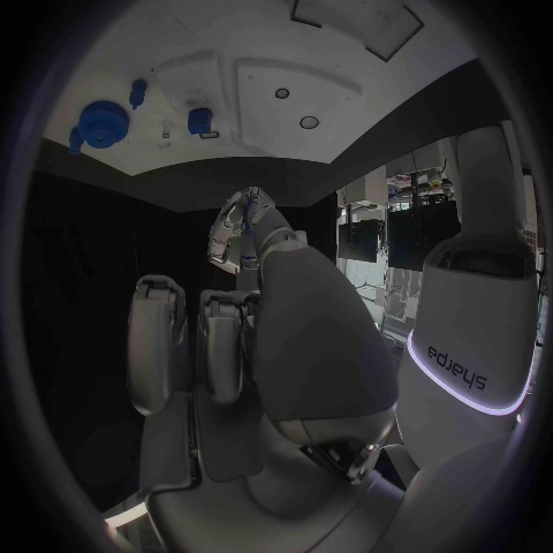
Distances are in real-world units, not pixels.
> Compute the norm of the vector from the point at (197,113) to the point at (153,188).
28.5 centimetres
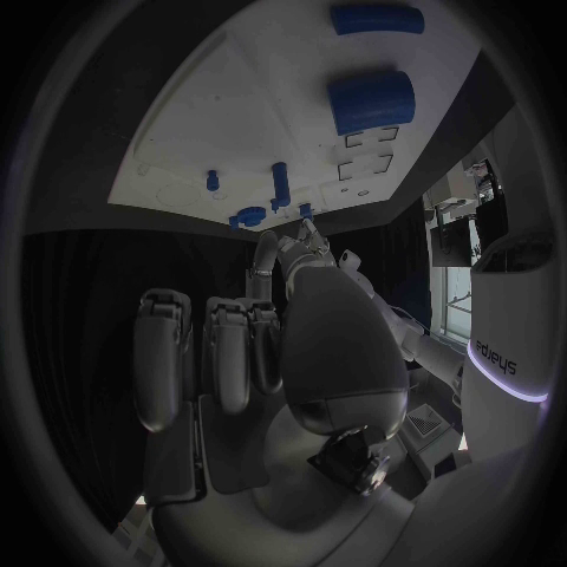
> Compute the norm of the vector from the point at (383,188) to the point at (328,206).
12.1 centimetres
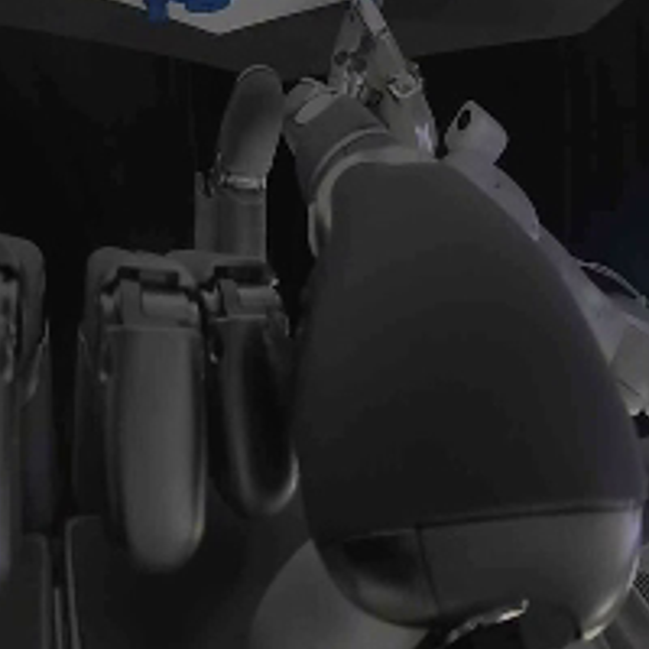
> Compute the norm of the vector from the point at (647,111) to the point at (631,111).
6.1 centimetres
